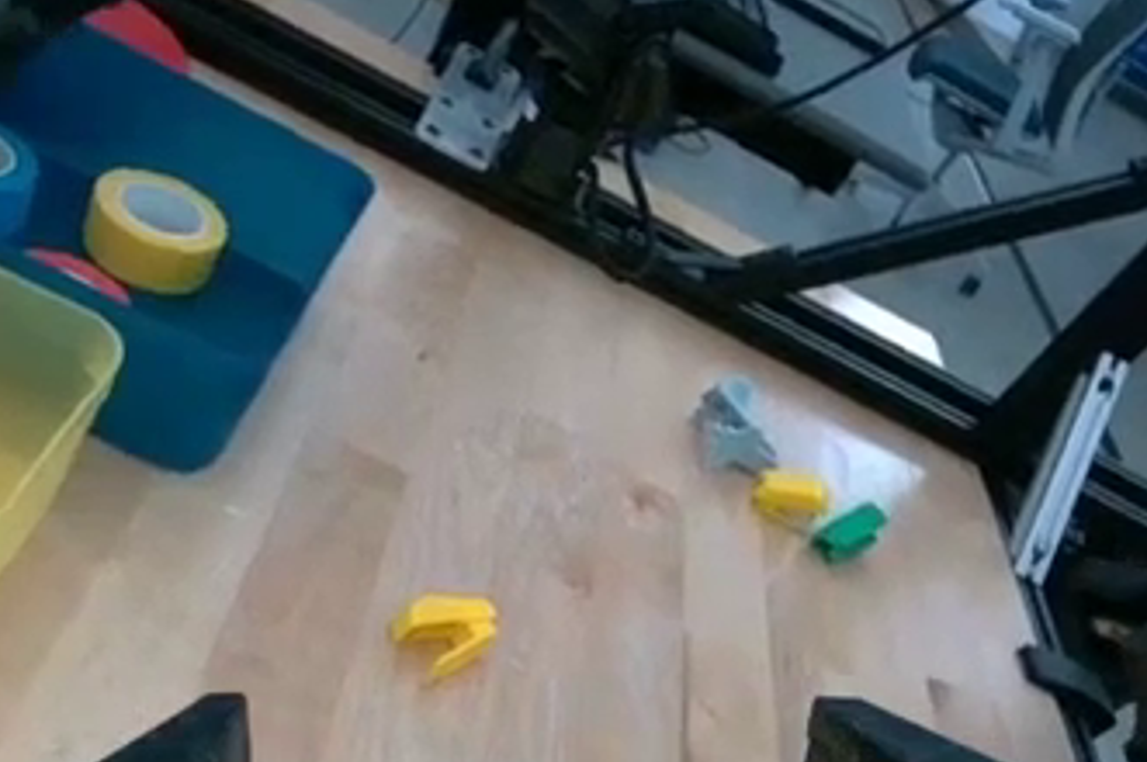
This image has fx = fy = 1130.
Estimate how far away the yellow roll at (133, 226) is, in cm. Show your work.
True size ≈ 5.9 cm
Edges: (88, 211), (219, 254)
Size in pixels = √((219 - 88)² + (254 - 211)²) = 138 px
Distance = focal length × true size / size in pixels = 1130 × 5.9 / 138 = 48.3 cm
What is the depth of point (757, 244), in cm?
80.9
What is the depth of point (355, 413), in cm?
51.2
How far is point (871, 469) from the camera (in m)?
0.69
